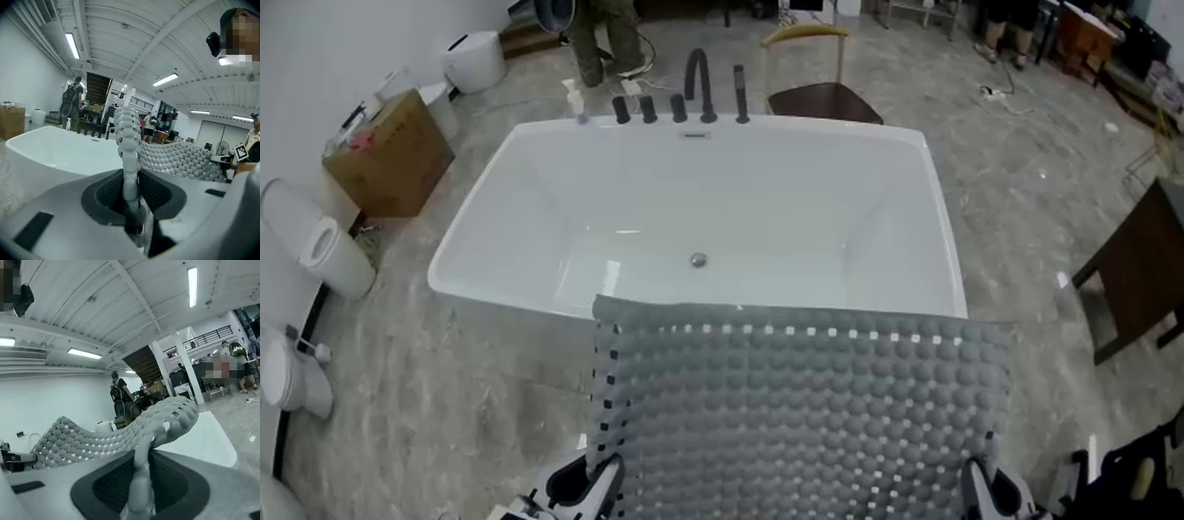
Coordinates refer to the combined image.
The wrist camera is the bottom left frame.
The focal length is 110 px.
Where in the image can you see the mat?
(80, 444)

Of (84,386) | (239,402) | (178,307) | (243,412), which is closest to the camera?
(243,412)

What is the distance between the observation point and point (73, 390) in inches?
152.58

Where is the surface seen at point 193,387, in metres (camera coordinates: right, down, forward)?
(2.000, -0.112, 3.060)

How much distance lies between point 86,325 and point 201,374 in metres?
3.697

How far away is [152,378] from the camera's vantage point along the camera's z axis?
18.332ft

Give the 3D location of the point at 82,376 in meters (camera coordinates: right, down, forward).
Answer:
(-1.974, -0.577, 4.399)

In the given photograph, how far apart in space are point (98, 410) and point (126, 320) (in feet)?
11.533

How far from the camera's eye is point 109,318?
2.417 m

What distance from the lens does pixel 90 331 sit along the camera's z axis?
8.779ft

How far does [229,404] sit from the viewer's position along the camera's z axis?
195.3cm

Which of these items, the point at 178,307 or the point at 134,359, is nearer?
the point at 178,307

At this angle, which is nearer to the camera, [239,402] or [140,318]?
[239,402]

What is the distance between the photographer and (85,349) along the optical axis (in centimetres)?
335.5

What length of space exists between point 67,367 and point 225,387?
518.9 cm

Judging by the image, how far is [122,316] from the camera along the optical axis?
248.6 centimetres

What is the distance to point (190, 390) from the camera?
109.39 inches

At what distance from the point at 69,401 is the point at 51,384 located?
818 millimetres
